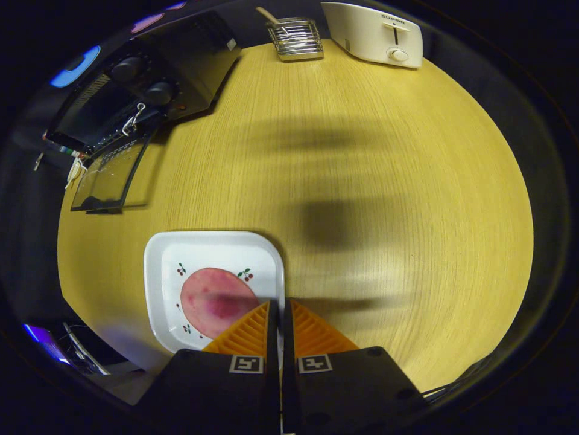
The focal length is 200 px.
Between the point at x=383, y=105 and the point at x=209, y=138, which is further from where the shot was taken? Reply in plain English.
Of the point at x=209, y=138 and the point at x=383, y=105, the one with the larger depth is the point at x=209, y=138.
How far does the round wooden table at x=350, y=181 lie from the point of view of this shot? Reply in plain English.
The round wooden table at x=350, y=181 sits 160 millimeters from the camera.
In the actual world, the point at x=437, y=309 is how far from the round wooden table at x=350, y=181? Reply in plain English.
The direct distance between the point at x=437, y=309 and the round wooden table at x=350, y=181 works out to 155 millimeters.
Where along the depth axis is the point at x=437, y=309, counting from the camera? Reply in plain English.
Judging by eye, the point at x=437, y=309 is 117 millimeters from the camera.
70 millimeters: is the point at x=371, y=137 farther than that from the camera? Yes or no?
yes
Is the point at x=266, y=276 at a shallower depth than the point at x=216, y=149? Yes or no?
yes
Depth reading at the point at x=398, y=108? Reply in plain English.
The distance between the lens and the point at x=398, y=108 is 163 millimeters.
